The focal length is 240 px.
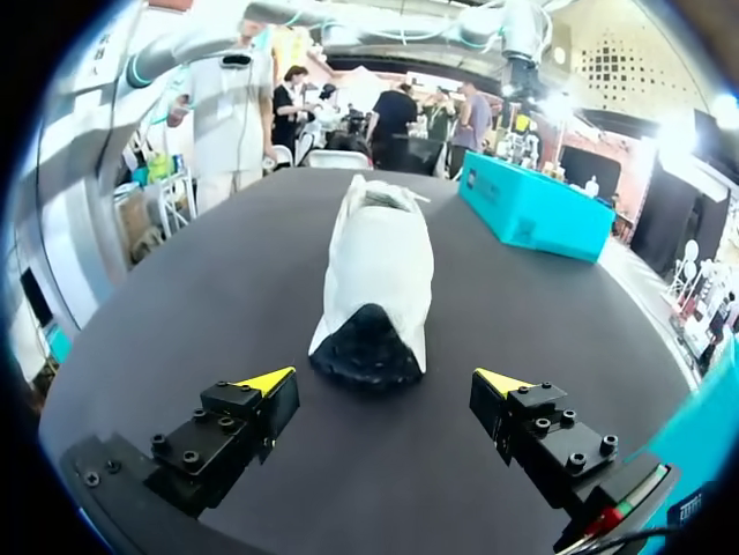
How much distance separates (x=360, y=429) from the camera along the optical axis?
0.141m

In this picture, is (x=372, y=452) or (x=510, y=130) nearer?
(x=372, y=452)

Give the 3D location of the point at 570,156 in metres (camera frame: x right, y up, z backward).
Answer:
(4.121, 2.836, -3.666)

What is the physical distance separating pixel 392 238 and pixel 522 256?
353mm

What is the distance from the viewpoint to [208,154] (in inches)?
29.33

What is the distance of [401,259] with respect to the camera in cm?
13.4

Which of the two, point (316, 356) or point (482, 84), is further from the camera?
point (482, 84)

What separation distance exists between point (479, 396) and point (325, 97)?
3.483m

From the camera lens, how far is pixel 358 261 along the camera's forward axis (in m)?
0.134

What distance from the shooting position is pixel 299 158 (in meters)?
2.859

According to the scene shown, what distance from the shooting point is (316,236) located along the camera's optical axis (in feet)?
1.186

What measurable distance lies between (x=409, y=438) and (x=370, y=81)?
19.060 ft

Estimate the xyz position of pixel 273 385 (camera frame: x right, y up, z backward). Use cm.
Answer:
(-4.7, -4.2, -8.7)

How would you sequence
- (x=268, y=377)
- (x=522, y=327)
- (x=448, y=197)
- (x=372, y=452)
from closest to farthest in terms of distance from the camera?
(x=268, y=377) → (x=372, y=452) → (x=522, y=327) → (x=448, y=197)

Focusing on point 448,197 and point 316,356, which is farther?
point 448,197

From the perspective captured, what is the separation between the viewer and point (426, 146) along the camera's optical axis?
171.2cm

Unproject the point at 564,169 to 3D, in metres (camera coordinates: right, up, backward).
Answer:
(4.026, 2.591, -3.934)

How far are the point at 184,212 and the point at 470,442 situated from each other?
2436 mm

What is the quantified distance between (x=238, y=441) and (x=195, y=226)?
0.491 metres

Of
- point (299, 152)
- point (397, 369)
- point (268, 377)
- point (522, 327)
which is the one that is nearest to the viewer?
point (268, 377)

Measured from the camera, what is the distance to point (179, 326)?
180 millimetres

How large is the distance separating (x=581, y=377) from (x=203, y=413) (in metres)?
0.299

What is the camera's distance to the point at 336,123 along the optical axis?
2585mm
